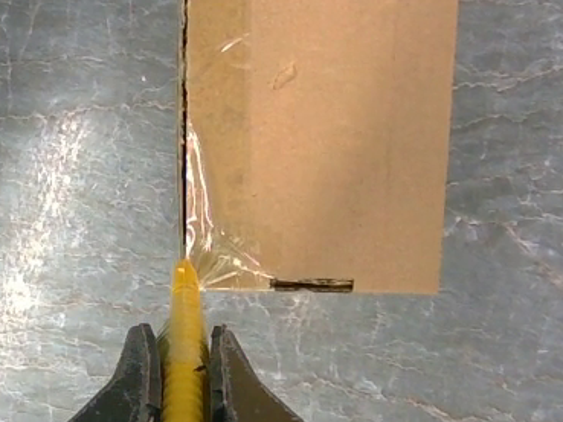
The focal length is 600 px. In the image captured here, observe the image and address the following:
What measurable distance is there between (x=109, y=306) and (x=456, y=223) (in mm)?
157

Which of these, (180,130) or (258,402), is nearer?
(258,402)

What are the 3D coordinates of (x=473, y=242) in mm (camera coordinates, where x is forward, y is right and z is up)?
(273, 83, -15)

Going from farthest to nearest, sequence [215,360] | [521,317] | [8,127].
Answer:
[521,317]
[8,127]
[215,360]

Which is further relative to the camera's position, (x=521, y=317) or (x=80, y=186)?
(x=521, y=317)

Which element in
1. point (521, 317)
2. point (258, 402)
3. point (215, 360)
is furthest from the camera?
point (521, 317)

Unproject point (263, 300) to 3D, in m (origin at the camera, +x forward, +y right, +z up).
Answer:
(0.263, -0.008, -0.040)

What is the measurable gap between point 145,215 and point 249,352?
0.077m

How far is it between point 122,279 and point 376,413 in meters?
0.131

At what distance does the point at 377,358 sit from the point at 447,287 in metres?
0.044

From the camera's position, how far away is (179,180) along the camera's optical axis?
0.258 m

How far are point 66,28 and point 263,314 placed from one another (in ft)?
0.489

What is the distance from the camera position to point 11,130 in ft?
0.816

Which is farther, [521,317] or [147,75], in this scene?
[521,317]

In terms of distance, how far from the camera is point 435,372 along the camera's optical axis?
27.6cm

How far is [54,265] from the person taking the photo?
0.254m

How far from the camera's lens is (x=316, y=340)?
269 millimetres

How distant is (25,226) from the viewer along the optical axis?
0.826 ft

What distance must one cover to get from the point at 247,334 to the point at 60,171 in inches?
4.32

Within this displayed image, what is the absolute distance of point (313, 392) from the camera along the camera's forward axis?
27.0cm

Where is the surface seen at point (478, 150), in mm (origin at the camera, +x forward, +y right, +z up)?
(270, 83, 25)

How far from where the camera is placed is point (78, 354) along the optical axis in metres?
0.257

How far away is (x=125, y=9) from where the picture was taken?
25.1 cm
